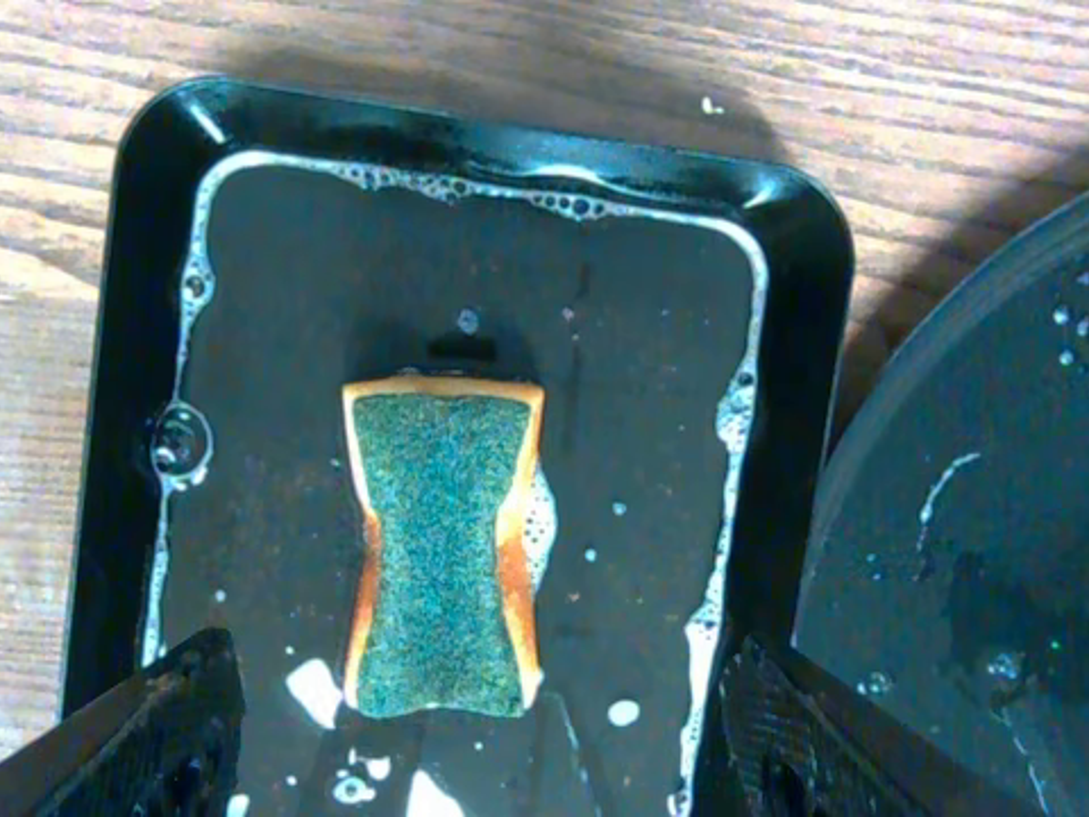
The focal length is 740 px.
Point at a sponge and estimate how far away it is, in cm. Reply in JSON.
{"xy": [443, 545], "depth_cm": 19.2}
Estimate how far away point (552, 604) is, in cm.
22.5
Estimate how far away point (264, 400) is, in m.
0.22
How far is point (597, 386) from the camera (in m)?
0.22
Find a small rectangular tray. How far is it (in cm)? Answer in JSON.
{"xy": [144, 341], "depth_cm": 19.6}
